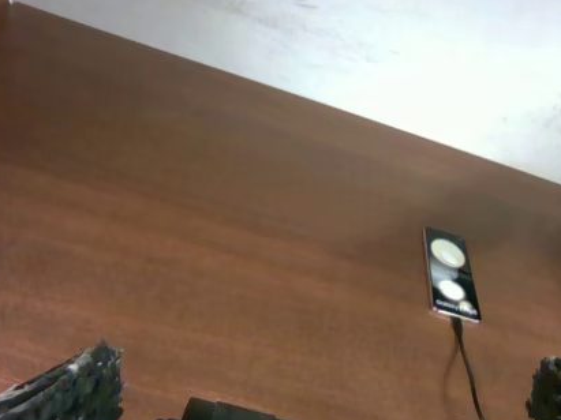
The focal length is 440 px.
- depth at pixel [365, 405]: 436mm.
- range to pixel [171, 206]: 582mm.
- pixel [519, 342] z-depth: 546mm.
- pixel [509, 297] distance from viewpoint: 607mm.
